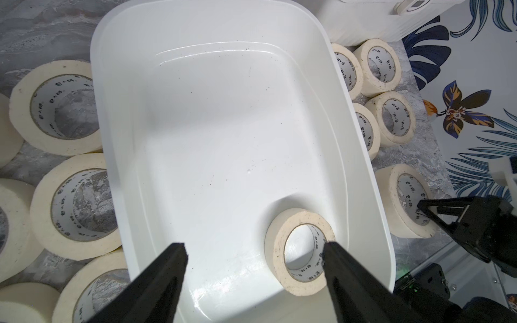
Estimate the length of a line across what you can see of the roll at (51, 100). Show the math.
True size ≈ 10.9 cm
Opposite edges: (46, 64), (59, 154)
Size in pixels = √((59 − 46)² + (154 − 64)²) = 91 px
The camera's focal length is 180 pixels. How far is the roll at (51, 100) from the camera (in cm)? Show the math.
Depth = focal length × true size / size in pixels = 180 × 10.9 / 91 = 21.6 cm
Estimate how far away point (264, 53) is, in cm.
34.9
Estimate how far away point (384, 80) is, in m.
0.42
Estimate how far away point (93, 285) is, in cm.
23.5
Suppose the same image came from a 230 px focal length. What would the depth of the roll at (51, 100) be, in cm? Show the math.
Depth = focal length × true size / size in pixels = 230 × 10.9 / 91 = 27.5 cm
